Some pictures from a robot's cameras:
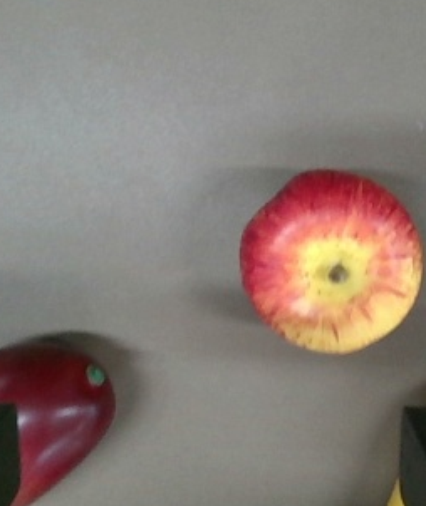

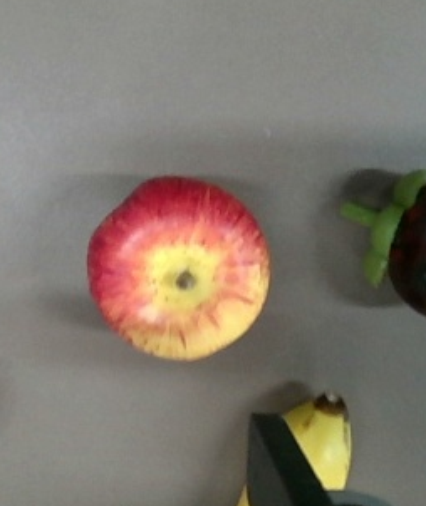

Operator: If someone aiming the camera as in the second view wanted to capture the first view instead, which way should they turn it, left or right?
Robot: left
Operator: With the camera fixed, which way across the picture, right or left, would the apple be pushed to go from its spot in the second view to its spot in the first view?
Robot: right
